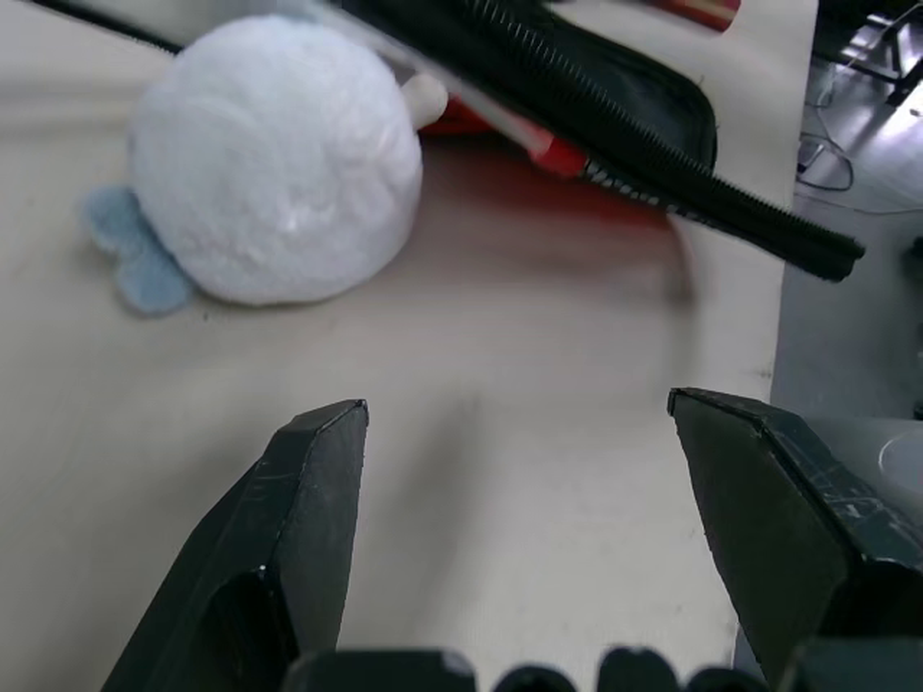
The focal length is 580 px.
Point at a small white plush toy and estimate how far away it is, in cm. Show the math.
Location: (274, 160)
Edge pixels: (133, 120), (399, 249)
Size in the image = sqrt((399 - 133)^2 + (249 - 120)^2) = 296 px
Real size ≈ 7.6 cm
Depth = focal length * real size / size in the image = 580 * 7.6 / 296 = 14.9 cm
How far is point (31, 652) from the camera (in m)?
0.121
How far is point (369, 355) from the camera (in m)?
0.175
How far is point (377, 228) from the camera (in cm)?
16.1
